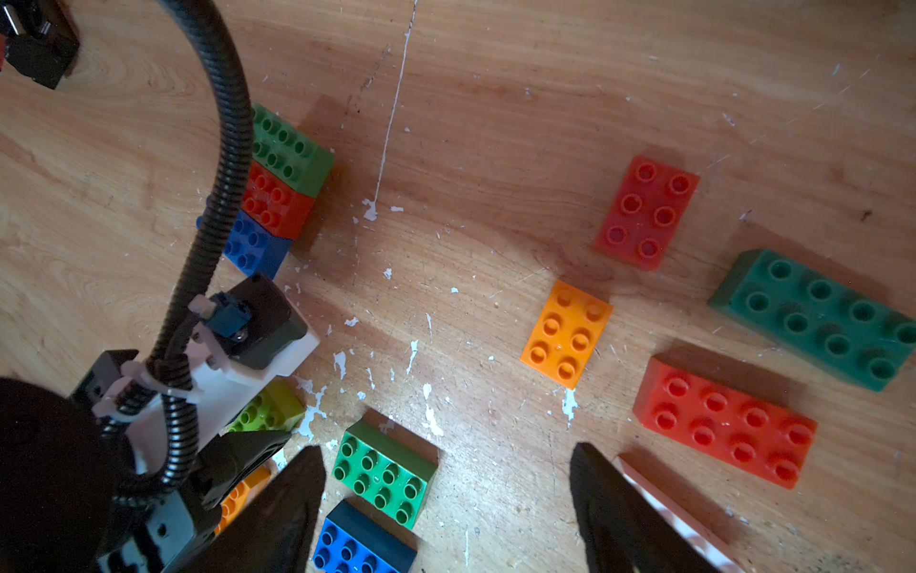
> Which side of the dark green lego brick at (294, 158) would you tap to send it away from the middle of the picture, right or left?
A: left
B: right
B
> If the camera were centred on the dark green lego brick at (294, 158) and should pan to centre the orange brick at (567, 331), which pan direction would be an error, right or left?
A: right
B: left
B
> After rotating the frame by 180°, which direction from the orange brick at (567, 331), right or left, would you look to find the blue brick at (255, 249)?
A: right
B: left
A
